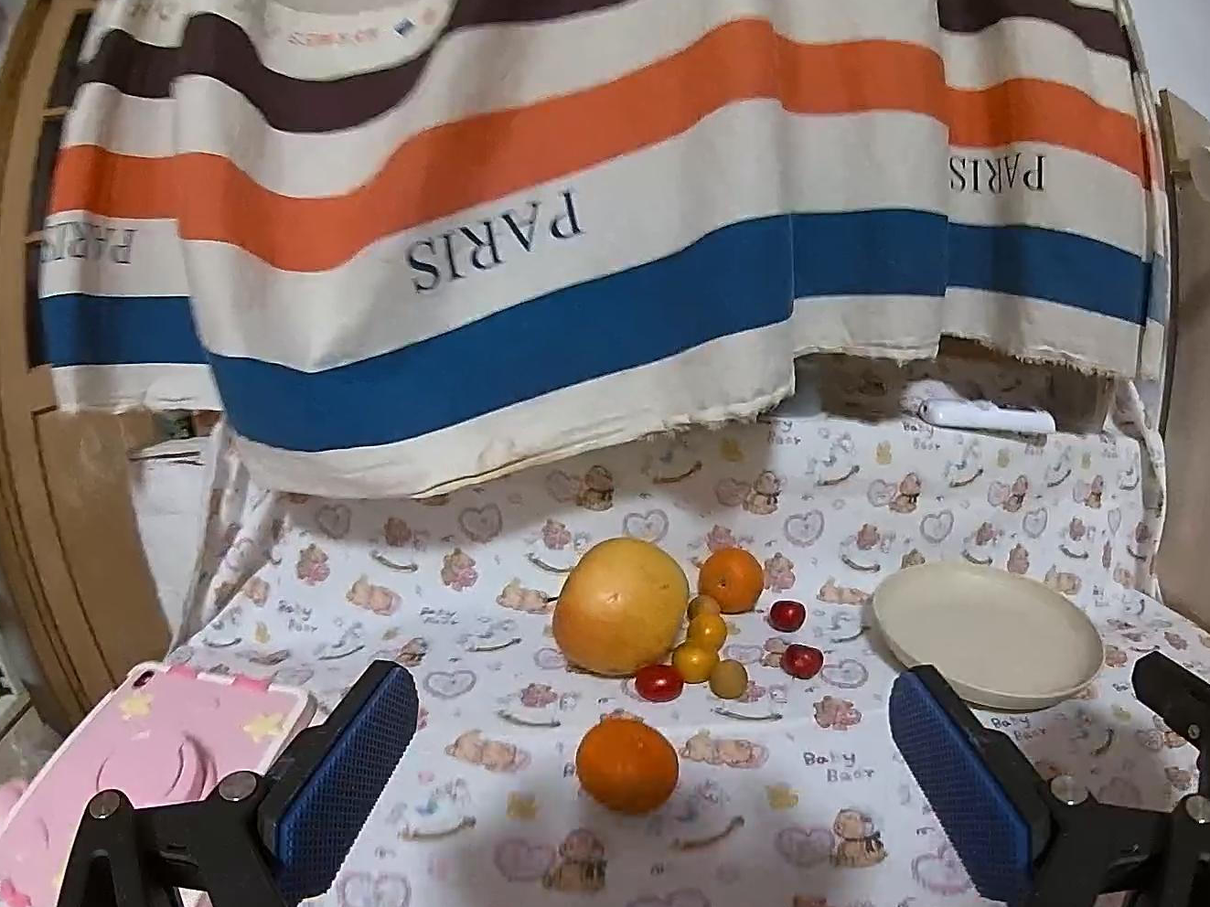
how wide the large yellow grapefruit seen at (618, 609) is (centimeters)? 7.4 centimeters.
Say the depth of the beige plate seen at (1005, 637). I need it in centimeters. 36.8 centimeters.
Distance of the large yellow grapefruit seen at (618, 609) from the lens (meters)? 0.319 meters.
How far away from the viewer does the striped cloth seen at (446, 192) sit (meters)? 0.306 meters.
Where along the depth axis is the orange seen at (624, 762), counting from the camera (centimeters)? 23.8 centimeters.
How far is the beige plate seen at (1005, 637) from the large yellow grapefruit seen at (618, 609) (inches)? 12.0 inches.
